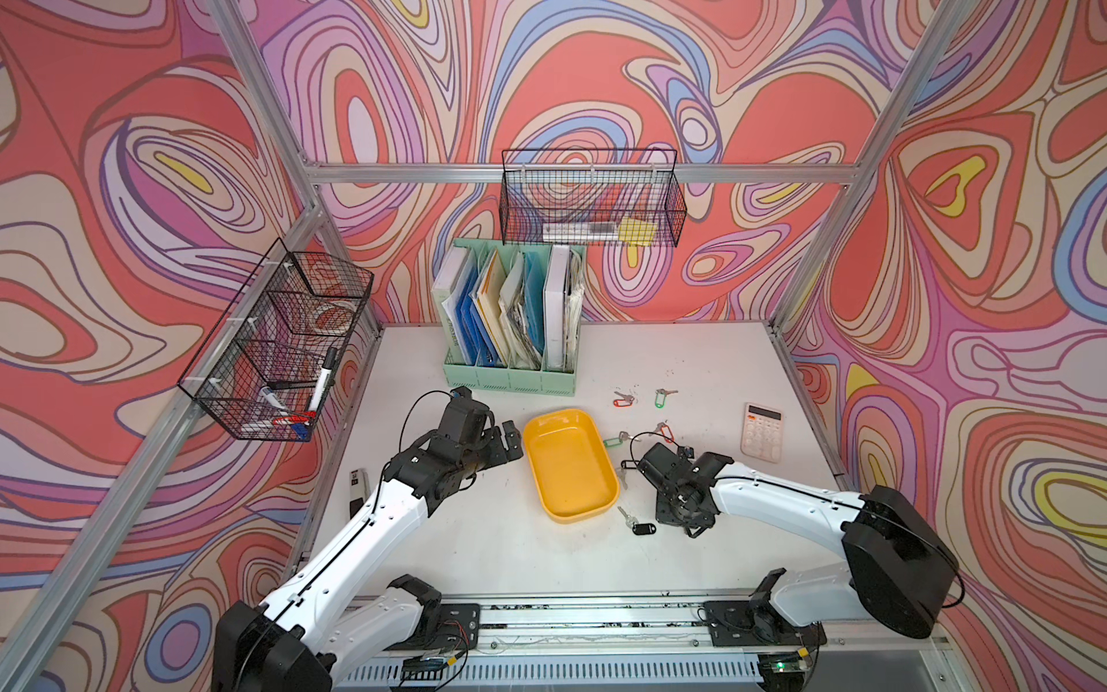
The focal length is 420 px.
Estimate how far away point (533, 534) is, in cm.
86.4
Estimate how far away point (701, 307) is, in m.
1.240
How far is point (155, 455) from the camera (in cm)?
55.7
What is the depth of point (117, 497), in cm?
52.5
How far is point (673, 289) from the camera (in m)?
1.180
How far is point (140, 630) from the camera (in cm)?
56.6
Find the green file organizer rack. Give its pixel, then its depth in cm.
(457, 373), 104.7 cm
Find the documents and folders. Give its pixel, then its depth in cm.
(502, 309), 94.6 cm
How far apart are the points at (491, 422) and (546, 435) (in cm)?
37.4
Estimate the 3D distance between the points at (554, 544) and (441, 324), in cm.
54.7
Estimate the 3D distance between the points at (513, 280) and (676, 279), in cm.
46.6
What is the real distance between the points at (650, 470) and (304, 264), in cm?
87.2
